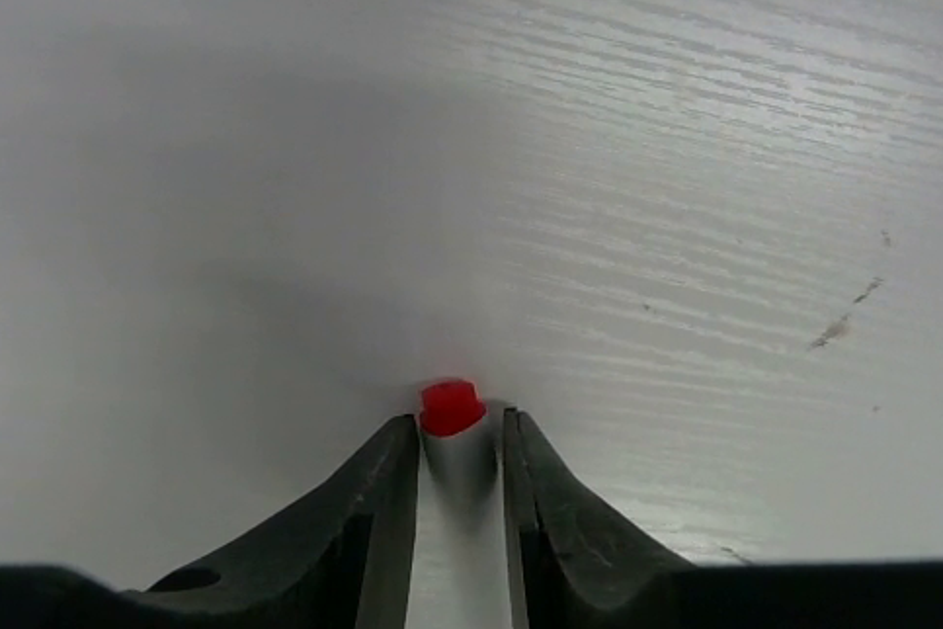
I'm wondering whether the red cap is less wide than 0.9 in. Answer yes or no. yes
